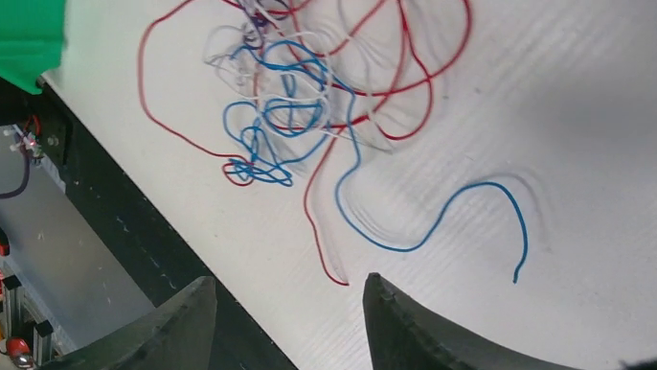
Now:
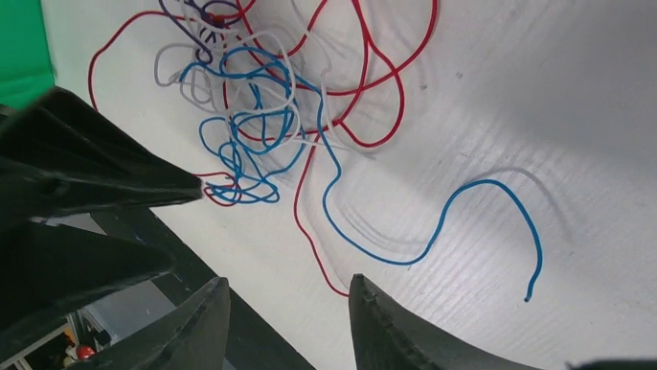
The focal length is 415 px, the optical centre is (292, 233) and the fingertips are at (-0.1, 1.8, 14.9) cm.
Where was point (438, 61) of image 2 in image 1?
[459, 77]
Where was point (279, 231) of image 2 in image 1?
[282, 217]
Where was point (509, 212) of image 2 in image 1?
[502, 211]
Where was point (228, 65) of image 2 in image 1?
[269, 56]
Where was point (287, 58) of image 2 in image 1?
[327, 58]
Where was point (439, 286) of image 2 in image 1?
[430, 274]
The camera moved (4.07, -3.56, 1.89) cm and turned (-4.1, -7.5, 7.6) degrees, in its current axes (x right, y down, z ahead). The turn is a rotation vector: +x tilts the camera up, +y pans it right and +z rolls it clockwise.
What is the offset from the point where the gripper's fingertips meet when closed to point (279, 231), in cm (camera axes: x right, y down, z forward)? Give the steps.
Match in image 1: (282, 217)
Lens distortion: small
With the camera's turn undone = (282, 217) rotated by (4.1, 7.5, -7.6) degrees = (332, 185)
Disparity in x = 332 - 279 = 53 px
Pixels from centre = 332 - 292 = 40 px
Depth = (focal length × move right - pixels from centre × move ahead) / disparity = (415 × 4.07 - 40 × 1.89) / 53 = (1689.05 - 75.6) / 53 = 1613.45 / 53 = 30.4 cm
Right of the camera = (x - centre x) × depth / focal length = (279 - 292) × 30.4 / 415 = -1.0 cm
Down from the camera = (y - centre y) × depth / focal length = (231 - 233) × 30.4 / 415 = -0.1 cm
From the fingertips = (right, down, depth) - fingertips = (-1.0, -0.1, 30.4) - (-0.1, 1.8, 14.9) = (-0.9, -1.9, 15.5) cm
Between the fingers? no
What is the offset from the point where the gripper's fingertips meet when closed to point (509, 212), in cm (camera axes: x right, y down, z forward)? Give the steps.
Match in image 1: (502, 211)
Lens distortion: small
With the camera's turn undone = (502, 211) rotated by (4.1, 7.5, -7.6) degrees = (570, 144)
Disparity in y = 144 - 212 = -68 px
Pixels from centre = 144 - 233 = -89 px
Depth = (focal length × move down - pixels from centre × move ahead) / disparity = (415 × (-3.56) - (-89) × 1.89) / (-68) = (-1477.4 - (-168.21)) / (-68) = -1309.19 / (-68) = 19.3 cm
Right of the camera = (x - centre x) × depth / focal length = (509 - 292) × 19.3 / 415 = 10.1 cm
Down from the camera = (y - centre y) × depth / focal length = (212 - 233) × 19.3 / 415 = -1.0 cm
From the fingertips = (right, down, depth) - fingertips = (10.1, -1.0, 19.3) - (-0.1, 1.8, 14.9) = (10.2, -2.8, 4.4) cm
Between the fingers? no
